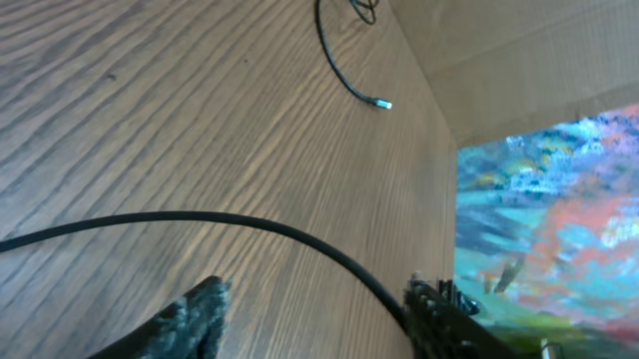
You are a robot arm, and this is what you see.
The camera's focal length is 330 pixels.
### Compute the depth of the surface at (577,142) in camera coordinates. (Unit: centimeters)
70.4 centimeters.

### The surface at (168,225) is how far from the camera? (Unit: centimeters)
18.7 centimeters.

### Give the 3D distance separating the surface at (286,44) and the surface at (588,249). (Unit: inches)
41.1 inches.

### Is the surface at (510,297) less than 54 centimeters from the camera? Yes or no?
No.

